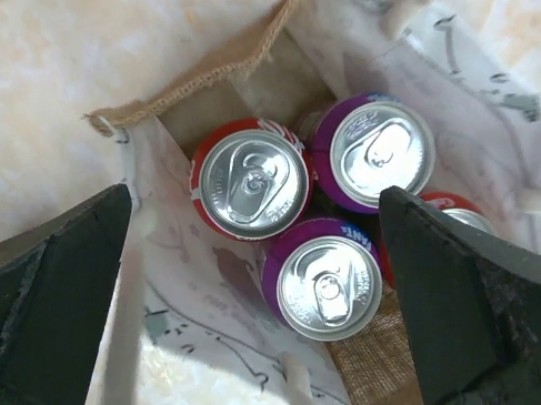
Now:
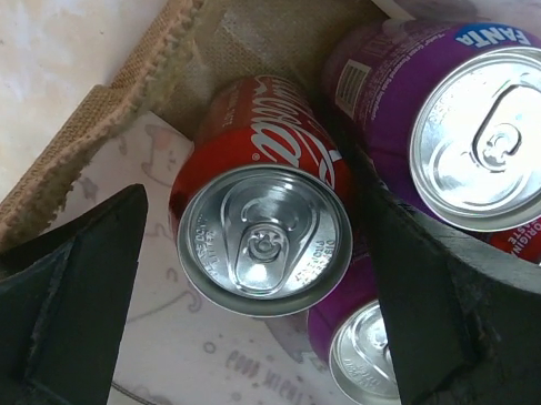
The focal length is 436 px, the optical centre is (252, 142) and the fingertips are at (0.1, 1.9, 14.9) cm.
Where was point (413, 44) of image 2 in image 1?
[343, 100]
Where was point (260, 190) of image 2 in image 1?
[258, 148]
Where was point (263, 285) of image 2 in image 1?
[246, 214]
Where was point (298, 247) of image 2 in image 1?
[273, 191]
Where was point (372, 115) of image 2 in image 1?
[315, 132]
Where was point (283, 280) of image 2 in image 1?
[259, 213]
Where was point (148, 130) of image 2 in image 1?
[164, 138]
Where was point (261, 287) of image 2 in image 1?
[244, 215]
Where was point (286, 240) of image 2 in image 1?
[267, 183]
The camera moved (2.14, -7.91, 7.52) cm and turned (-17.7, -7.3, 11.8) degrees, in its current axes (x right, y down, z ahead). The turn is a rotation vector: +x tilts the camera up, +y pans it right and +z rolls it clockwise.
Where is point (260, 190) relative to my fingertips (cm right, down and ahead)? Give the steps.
Same point in image 1: (258, 148)
Lens distortion: small
Corrected for the turn = (258, 148) rotated by (17.7, 7.3, -11.8) degrees = (302, 2)
Disparity in y = 2 − 190 = -188 px
Pixels from centre = 2 − 142 = -140 px
Depth = (focal length × move down − pixels from centre × move ahead) / disparity = (436 × (-7.91) − (-140) × 7.52) / (-188) = (-3448.76 − (-1052.8)) / (-188) = -2395.96 / (-188) = 12.7 cm
Right of the camera = (x − centre x) × depth / focal length = (260 − 252) × 12.7 / 436 = 0.2 cm
Down from the camera = (y − centre y) × depth / focal length = (190 − 142) × 12.7 / 436 = 1.4 cm
From the fingertips = (right, down, depth) − fingertips = (0.2, 1.4, 12.7) − (0.1, 1.9, 14.9) = (0.1, -0.5, -2.2) cm
Between the fingers? no
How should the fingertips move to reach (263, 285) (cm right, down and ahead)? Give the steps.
Same point in image 1: (246, 214)
Lens distortion: small
Corrected for the turn = (246, 214) rotated by (17.7, 7.3, -11.8) degrees = (303, 73)
Disparity in y = 73 − 285 = -212 px
Pixels from centre = 73 − 142 = -69 px
Depth = (focal length × move down − pixels from centre × move ahead) / disparity = (436 × (-7.91) − (-69) × 7.52) / (-212) = (-3448.76 − (-518.88)) / (-212) = -2929.88 / (-212) = 13.8 cm
Right of the camera = (x − centre x) × depth / focal length = (263 − 252) × 13.8 / 436 = 0.3 cm
Down from the camera = (y − centre y) × depth / focal length = (285 − 142) × 13.8 / 436 = 4.5 cm
From the fingertips = (right, down, depth) − fingertips = (0.3, 4.5, 13.8) − (0.1, 1.9, 14.9) = (0.2, 2.6, -1.1) cm
Between the fingers? maybe
